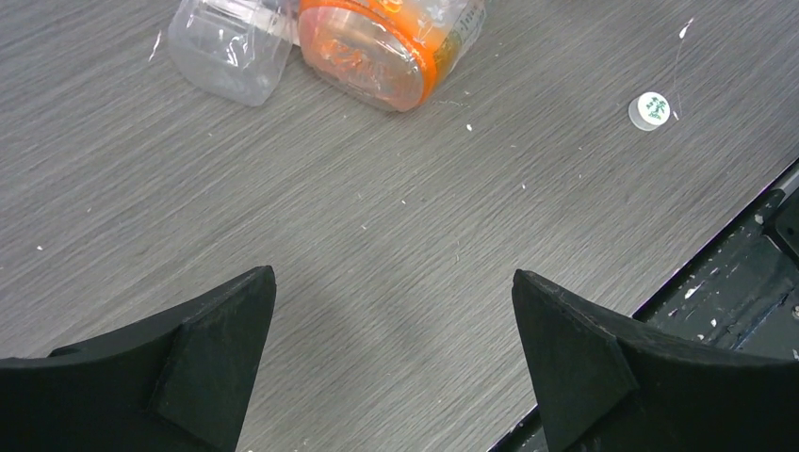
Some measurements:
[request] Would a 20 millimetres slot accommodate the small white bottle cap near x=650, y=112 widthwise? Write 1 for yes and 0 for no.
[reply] 0
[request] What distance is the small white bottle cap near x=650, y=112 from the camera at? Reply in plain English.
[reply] 332 millimetres from the camera.
